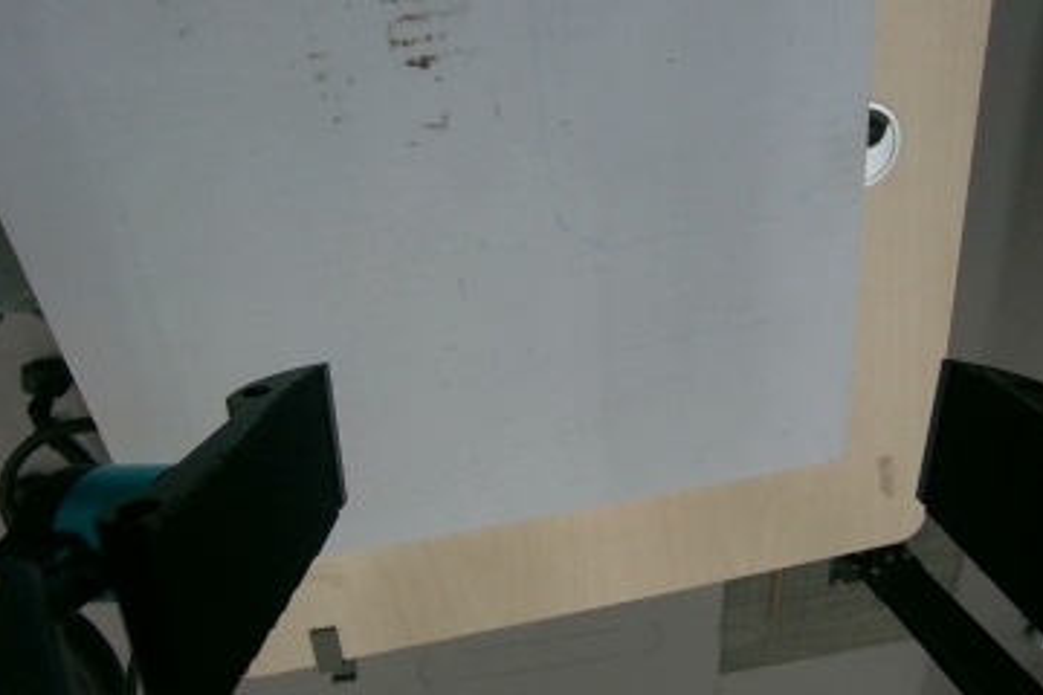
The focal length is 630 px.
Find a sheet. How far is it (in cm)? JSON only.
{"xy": [528, 262], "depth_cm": 39.0}
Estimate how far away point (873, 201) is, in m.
0.432
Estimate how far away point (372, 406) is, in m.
0.409
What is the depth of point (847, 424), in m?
0.495
